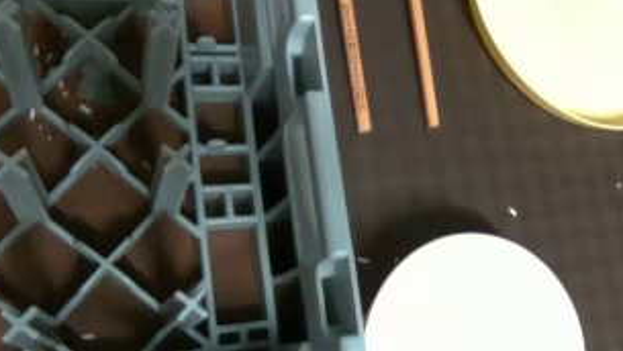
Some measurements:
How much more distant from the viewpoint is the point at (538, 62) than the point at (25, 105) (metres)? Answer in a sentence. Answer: Seen from the camera, the point at (538, 62) lies further off than the point at (25, 105) by about 0.096 m.
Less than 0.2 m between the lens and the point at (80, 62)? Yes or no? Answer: no
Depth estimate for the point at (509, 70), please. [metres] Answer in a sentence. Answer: In camera coordinates, the point at (509, 70) has a depth of 0.397 m.
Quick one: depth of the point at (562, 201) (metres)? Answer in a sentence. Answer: In this image, the depth of the point at (562, 201) is roughly 0.393 m.
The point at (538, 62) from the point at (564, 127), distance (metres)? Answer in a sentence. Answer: The distance of the point at (538, 62) from the point at (564, 127) is about 0.045 m.
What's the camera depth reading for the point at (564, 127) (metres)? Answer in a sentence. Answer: The distance from the camera to the point at (564, 127) is 0.408 m.
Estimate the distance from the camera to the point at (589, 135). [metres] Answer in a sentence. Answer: In this image, the depth of the point at (589, 135) is roughly 0.412 m.
